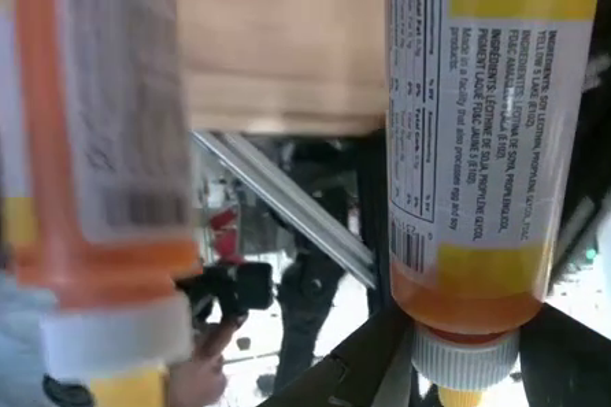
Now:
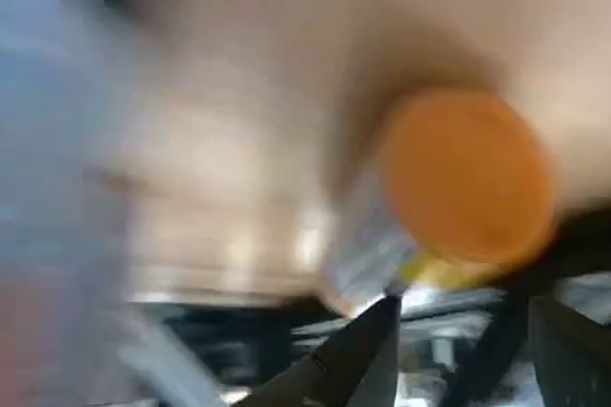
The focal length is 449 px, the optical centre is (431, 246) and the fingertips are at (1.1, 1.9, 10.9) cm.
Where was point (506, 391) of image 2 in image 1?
out of view
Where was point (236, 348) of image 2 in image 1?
[347, 179]
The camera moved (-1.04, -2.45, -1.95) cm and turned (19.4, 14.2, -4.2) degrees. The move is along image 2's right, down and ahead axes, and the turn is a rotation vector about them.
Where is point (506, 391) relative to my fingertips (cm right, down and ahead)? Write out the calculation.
Match in image 1: out of view, so can't triangulate
Depth by eye ≈ 17.7 cm
Right of the camera = (x − centre x) × depth / focal length = (506 − 431) × 17.7 / 449 = 3.0 cm
Down from the camera = (y − centre y) × depth / focal length = (391 − 246) × 17.7 / 449 = 5.7 cm
From the fingertips = (right, down, depth) − fingertips = (3.0, 5.7, 17.7) − (1.1, 1.9, 10.9) = (1.9, 3.8, 6.8) cm
Between the fingers? no
